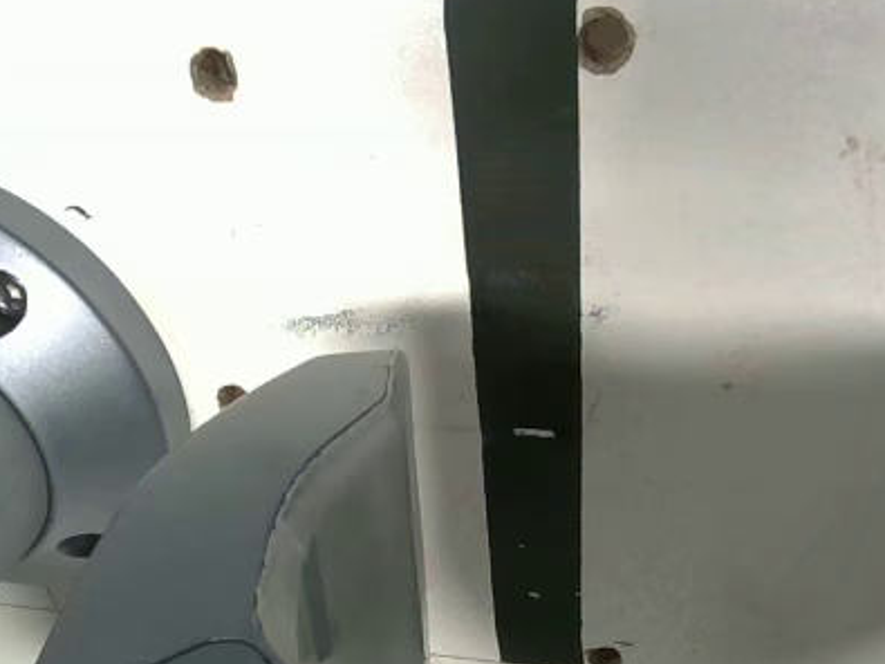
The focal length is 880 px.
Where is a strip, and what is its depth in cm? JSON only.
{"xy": [529, 330], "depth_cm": 16.1}
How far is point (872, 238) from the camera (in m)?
0.138
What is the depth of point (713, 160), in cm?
13.6
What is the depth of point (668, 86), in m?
0.132
